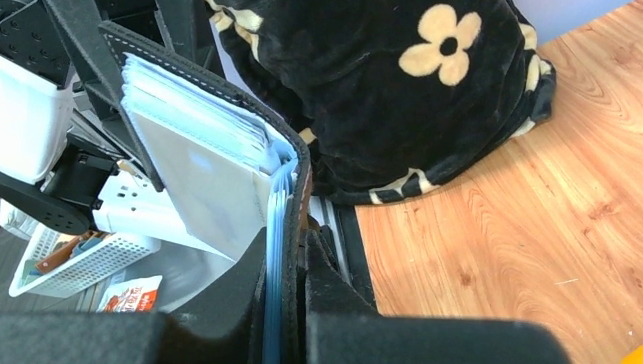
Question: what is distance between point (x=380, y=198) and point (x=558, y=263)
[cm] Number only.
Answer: 24.7

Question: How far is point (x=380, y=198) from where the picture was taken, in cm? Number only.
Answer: 64.3

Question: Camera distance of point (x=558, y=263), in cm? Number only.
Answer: 47.8

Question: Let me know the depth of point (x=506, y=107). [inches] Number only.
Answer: 22.5

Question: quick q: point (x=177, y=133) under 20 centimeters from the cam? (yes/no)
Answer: Yes.

